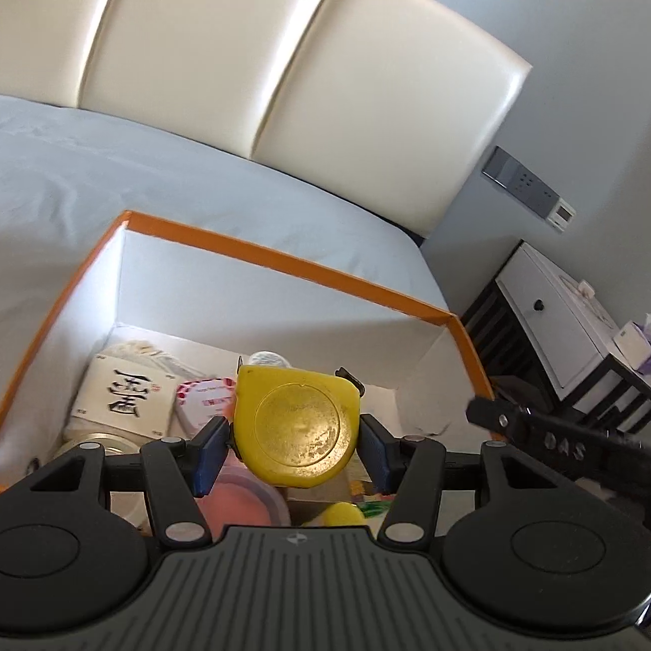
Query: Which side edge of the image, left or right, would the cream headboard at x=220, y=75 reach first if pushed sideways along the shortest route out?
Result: Left.
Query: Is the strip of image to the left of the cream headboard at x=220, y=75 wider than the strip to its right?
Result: No.
